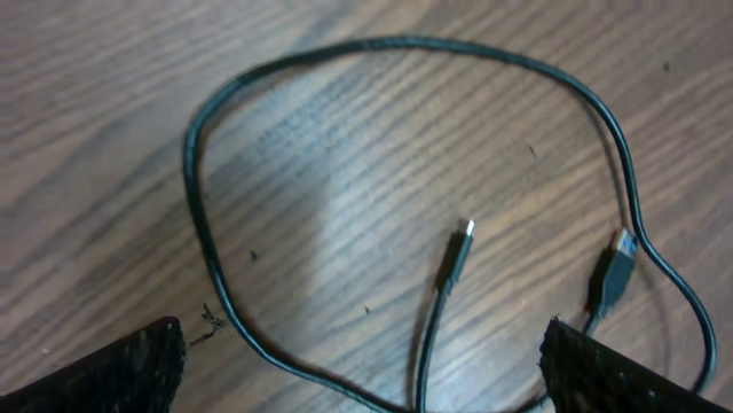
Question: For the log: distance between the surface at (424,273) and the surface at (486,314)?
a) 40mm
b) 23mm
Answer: a)

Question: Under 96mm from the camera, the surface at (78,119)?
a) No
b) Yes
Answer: a)

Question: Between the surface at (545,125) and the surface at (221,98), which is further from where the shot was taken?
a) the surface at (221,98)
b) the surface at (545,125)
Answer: b)

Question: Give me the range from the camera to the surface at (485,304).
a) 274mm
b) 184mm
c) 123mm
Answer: b)

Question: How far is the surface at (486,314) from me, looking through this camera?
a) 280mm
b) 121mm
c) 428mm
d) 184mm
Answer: d)

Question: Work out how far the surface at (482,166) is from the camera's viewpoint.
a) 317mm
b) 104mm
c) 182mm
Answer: c)

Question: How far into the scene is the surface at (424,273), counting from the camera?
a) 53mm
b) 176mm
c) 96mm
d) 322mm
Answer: b)

